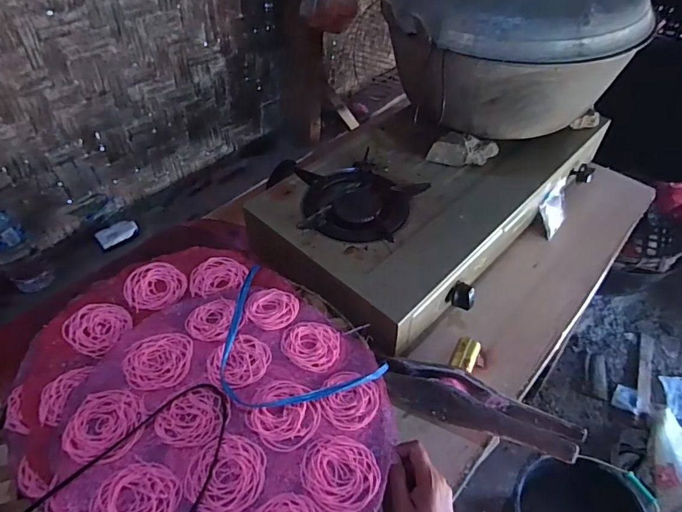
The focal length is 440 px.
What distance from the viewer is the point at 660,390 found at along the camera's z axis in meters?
1.666

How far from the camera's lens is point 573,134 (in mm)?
887

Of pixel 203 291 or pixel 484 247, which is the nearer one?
pixel 203 291

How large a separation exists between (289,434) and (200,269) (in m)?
0.276

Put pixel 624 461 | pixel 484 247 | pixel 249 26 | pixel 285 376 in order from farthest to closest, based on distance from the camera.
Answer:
pixel 624 461, pixel 249 26, pixel 484 247, pixel 285 376

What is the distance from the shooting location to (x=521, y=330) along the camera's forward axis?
718 mm

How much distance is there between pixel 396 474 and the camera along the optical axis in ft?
1.663

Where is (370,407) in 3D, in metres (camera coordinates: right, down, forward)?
(0.036, 0.185, 0.538)

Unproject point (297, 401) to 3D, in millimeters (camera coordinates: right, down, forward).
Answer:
(-52, 172, 521)

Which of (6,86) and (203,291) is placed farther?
(6,86)

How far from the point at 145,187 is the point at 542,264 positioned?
857 mm

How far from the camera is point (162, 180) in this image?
3.361 feet

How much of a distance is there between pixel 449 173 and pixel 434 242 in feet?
0.610

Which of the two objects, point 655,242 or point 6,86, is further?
point 655,242

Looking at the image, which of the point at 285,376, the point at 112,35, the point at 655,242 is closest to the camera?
the point at 285,376

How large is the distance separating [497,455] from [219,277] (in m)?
1.226

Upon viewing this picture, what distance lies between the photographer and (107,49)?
0.800 metres

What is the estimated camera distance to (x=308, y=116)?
1.191 metres

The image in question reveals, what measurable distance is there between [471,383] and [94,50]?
0.840 meters

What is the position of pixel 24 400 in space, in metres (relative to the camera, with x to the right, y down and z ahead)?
(-0.359, 0.164, 0.502)

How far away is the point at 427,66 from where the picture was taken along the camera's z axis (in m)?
0.732

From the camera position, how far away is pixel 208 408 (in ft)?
1.665

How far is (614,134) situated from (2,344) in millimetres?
2392
